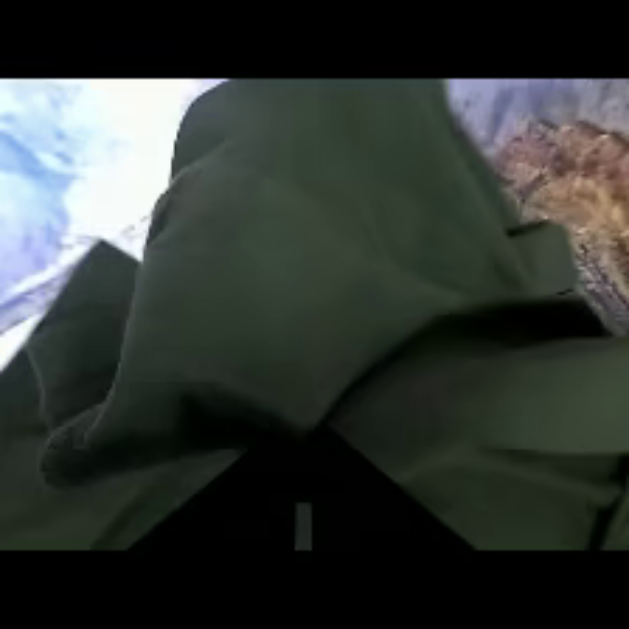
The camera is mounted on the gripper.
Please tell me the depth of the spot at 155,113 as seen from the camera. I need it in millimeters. 287
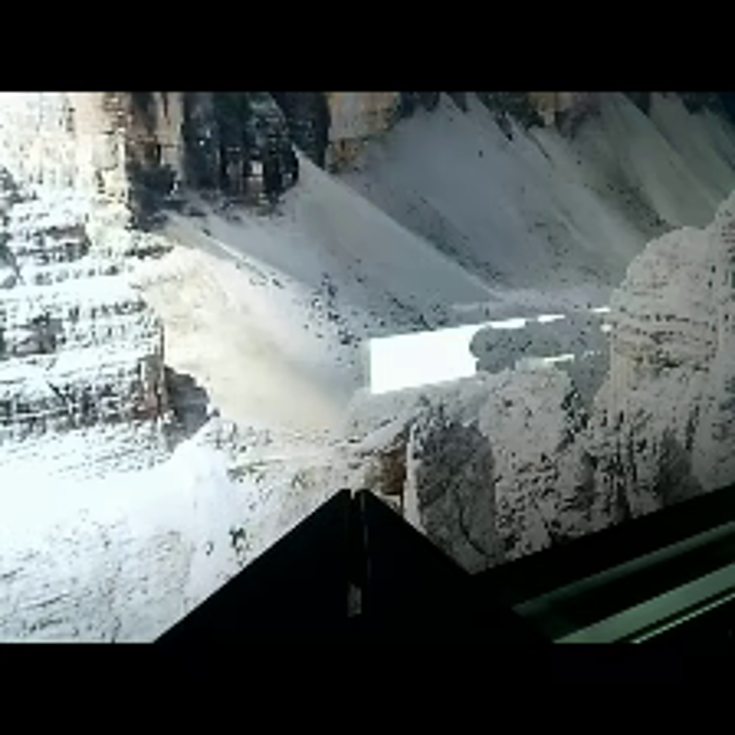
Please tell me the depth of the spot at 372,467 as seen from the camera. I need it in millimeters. 550
